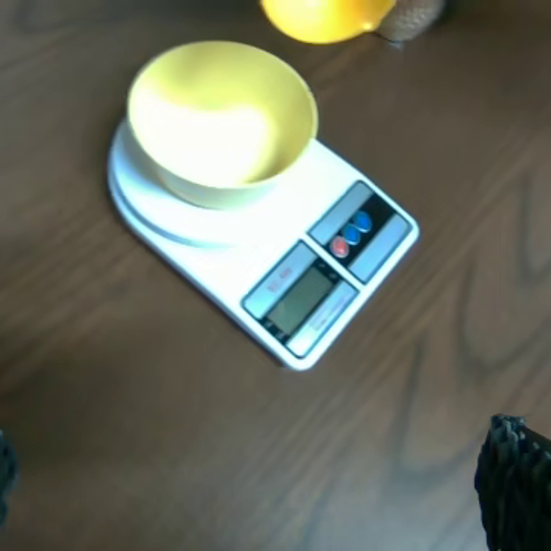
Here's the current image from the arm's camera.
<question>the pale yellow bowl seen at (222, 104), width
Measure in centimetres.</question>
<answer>11.2 centimetres</answer>
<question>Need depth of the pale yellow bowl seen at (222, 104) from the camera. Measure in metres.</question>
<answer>0.365 metres</answer>
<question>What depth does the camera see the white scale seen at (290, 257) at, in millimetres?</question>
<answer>347 millimetres</answer>
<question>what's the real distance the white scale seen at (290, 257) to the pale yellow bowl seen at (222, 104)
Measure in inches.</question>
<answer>4.9 inches</answer>
